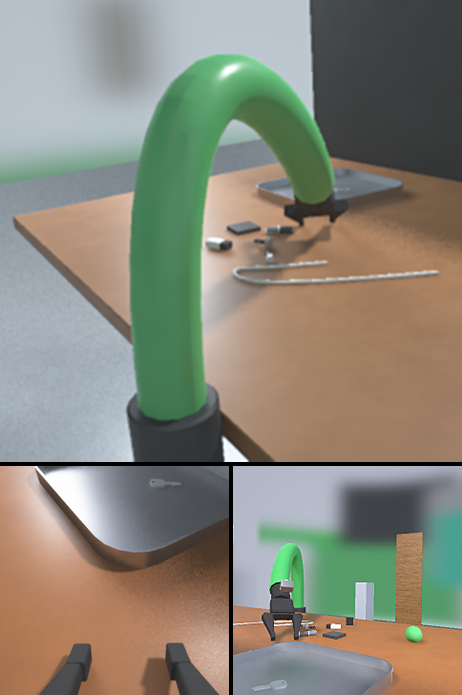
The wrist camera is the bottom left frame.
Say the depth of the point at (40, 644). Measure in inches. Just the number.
5.1

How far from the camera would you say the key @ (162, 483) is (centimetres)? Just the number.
26.2

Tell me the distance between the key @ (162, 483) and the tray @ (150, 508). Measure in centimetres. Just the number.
6.8

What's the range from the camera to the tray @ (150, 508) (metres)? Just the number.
0.226

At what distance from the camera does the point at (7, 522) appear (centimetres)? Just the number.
21.2

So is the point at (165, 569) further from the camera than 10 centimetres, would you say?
yes

